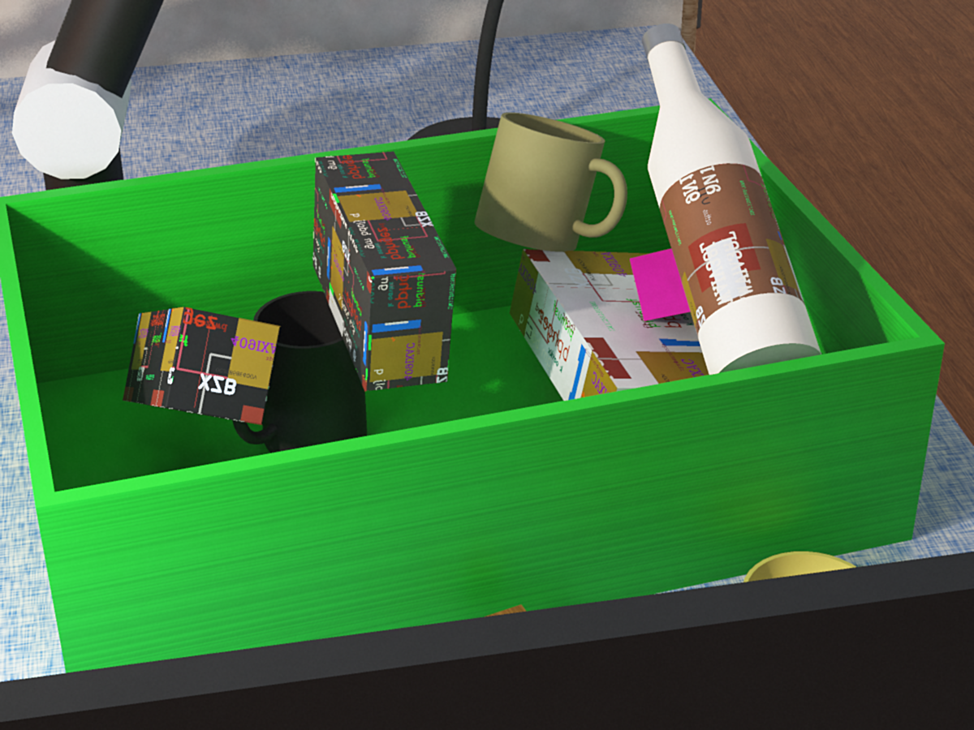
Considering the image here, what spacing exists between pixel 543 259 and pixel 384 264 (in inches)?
7.99

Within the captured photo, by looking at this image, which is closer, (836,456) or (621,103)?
(836,456)

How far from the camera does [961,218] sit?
331.1 cm

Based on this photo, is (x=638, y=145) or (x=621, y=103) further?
(x=621, y=103)

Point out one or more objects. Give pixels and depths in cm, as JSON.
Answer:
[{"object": "box", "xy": [382, 270], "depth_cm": 121.3}]

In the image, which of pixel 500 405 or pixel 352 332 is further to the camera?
pixel 500 405

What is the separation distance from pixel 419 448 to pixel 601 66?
960 millimetres

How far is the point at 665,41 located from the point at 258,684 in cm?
82.6

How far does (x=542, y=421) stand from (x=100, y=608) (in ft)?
0.982

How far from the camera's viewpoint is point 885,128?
3624mm

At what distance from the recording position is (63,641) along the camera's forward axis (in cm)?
111.0

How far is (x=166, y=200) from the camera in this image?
1400 millimetres

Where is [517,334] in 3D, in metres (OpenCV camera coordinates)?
(0.026, -0.026, 1.514)

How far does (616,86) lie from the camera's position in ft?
6.341

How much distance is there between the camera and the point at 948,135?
3.596 meters

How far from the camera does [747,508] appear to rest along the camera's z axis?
122.4 centimetres

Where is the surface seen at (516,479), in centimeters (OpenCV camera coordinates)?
(1.9, 7.4, 114.8)

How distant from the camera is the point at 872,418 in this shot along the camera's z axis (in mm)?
1213
